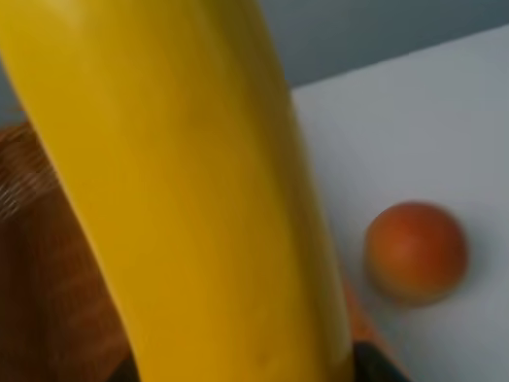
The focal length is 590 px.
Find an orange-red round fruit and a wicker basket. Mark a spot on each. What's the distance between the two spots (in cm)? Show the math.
Orange-red round fruit: at (415, 241), depth ≈ 36.5 cm
Wicker basket: at (42, 341), depth ≈ 34.8 cm
Offset in the image plane ≈ 23.2 cm
Depth offset = 36.5 - 34.8 = 1.7 cm
Distance = √(offset in the image plane² + depth offset²) = √(23.2² + 1.7²) = 23.3 cm
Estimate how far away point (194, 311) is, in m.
0.081
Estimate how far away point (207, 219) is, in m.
0.076
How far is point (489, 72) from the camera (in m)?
0.527
